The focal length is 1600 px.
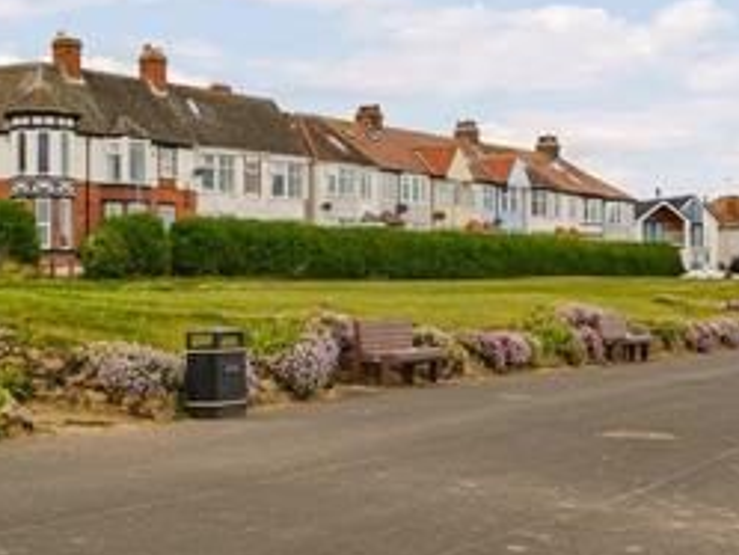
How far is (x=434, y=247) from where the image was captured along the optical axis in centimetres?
7066

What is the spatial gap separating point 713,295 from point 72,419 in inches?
1847

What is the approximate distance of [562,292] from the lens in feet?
181

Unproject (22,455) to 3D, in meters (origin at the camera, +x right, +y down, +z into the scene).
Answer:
(-3.53, 1.80, 16.86)

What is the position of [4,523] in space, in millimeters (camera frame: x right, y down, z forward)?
(-2729, 1837, 12463)

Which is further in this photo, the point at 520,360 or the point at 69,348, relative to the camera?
the point at 520,360

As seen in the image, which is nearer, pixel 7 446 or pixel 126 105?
pixel 7 446

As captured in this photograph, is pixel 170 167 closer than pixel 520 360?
No

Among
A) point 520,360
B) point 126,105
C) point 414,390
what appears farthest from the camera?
point 126,105

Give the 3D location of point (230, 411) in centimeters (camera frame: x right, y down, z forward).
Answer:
(-181, 174, 2137)

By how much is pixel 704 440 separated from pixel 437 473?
15.3 ft

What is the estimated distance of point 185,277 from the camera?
57.5 m

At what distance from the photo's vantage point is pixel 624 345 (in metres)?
35.2

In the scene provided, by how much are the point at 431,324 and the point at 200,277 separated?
25.8 metres

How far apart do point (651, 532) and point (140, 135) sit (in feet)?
198

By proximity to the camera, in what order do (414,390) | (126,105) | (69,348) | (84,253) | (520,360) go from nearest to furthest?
(69,348)
(414,390)
(520,360)
(84,253)
(126,105)

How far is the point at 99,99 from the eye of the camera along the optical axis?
7069 cm

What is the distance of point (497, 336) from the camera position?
99.8 ft

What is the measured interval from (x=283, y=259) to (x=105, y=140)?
12.2m

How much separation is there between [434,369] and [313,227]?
121ft

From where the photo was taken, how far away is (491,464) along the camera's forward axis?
1635 centimetres

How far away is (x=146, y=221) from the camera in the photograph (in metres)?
56.7

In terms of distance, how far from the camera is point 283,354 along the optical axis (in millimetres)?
23813
